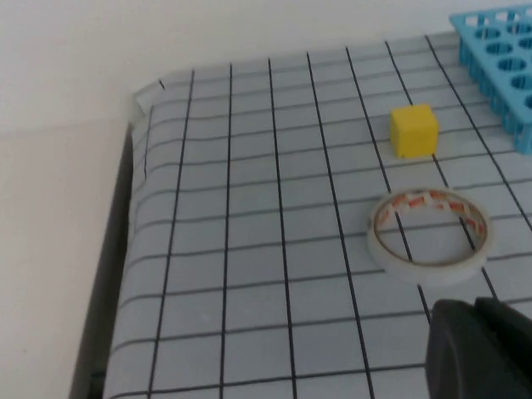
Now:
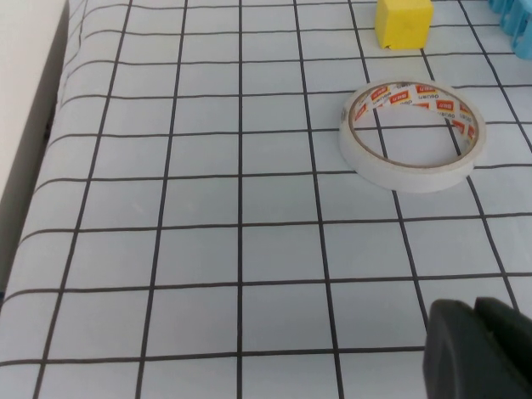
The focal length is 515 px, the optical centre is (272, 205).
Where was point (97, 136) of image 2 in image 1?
[167, 256]
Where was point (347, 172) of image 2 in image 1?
[377, 272]
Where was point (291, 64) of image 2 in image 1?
[321, 179]
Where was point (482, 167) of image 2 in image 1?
[494, 258]
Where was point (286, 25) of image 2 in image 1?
[315, 144]
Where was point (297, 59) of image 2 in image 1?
[326, 174]
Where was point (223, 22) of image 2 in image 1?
[262, 146]
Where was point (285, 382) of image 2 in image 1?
out of view
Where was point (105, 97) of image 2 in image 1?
[171, 222]
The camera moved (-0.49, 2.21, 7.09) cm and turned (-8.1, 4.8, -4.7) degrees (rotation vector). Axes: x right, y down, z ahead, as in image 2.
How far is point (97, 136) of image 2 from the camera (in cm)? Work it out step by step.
Same point in image 1: (167, 256)
Lens distortion: small
Corrected for the turn = (167, 256) rotated by (8.1, -4.8, 4.7) degrees = (121, 173)
Parallax in y = 173 - 136 = 37 px
Pixels from centre = 173 - 205 = -32 px
Depth = (focal length · move down - pixels from centre · move ahead) / parallax = (515 · 2.21 - (-32) · 7.09) / 37 = (1138.15 - (-226.88)) / 37 = 1365.03 / 37 = 36.9 cm
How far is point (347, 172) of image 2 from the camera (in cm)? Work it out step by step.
Same point in image 1: (377, 272)
Lens distortion: small
Corrected for the turn = (377, 272) rotated by (8.1, -4.8, 4.7) degrees = (329, 205)
Parallax in y = 205 - 172 = 33 px
Pixels from centre = 205 - 205 = 0 px
Depth = (focal length · move down - pixels from centre · move ahead) / parallax = (515 · 2.21 - 0 · 7.09) / 33 = (1138.15 - 0) / 33 = 1138.15 / 33 = 34.5 cm
